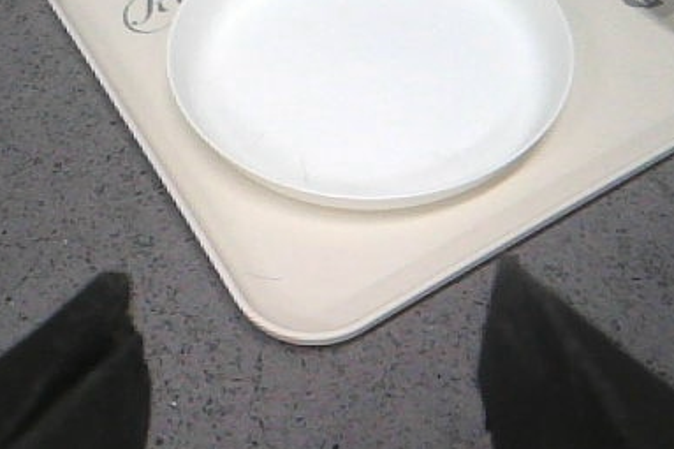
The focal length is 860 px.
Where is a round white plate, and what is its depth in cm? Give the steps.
Location: (373, 62)
Edges: (168, 63), (571, 63)
Apparent size = 571 − 168 = 403 px
Actual size ≈ 18.0 cm
Distance = focal length × actual size ÷ apparent size = 860 × 18.0 ÷ 403 = 38.4 cm
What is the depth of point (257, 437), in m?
0.293
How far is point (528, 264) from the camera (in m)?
0.332
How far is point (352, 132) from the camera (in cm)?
37.7
